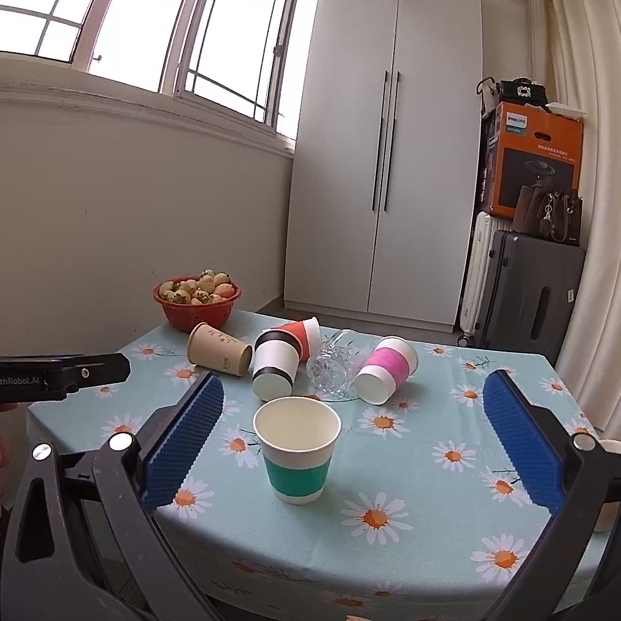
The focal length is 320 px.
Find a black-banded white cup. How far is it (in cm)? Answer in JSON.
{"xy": [277, 355], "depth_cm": 43.0}
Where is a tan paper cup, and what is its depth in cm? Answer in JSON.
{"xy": [212, 348], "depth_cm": 44.4}
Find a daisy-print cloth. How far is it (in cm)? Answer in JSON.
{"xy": [423, 522], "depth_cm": 24.4}
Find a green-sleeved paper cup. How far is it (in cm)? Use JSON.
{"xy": [297, 432], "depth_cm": 27.7}
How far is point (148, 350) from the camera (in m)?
0.49
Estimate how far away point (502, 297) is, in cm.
119.0
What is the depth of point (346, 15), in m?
1.41
